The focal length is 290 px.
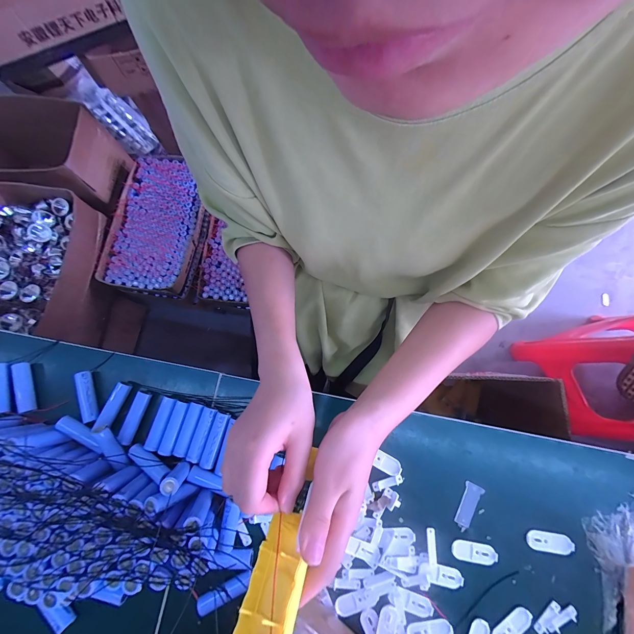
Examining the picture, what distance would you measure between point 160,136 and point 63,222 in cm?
39.4

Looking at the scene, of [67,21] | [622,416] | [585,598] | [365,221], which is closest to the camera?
[365,221]

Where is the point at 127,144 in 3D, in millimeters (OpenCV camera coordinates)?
(-759, -693, 1160)

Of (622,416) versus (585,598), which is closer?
(585,598)

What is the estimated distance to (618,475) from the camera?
0.35 metres

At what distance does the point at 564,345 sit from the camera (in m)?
0.93

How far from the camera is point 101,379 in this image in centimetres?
39.6

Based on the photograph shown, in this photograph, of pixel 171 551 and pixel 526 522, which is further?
pixel 526 522

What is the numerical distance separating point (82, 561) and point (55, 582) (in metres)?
0.03

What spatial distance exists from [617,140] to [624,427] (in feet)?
3.50

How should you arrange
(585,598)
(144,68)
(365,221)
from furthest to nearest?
(144,68), (585,598), (365,221)

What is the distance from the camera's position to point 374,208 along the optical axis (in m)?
0.25

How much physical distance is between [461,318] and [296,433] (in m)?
0.22

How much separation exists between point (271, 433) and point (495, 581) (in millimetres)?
335

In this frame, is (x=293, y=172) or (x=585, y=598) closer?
(x=293, y=172)

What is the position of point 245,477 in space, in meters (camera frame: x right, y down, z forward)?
(-0.055, 0.122, 0.220)

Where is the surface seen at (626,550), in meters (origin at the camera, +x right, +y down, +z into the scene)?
(0.350, 0.265, 0.328)

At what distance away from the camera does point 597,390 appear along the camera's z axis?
1.07 metres

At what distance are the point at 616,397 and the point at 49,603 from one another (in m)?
1.53

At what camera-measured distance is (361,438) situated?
0.791 ft

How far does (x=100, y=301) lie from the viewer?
33.39 inches

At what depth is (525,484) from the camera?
352 mm
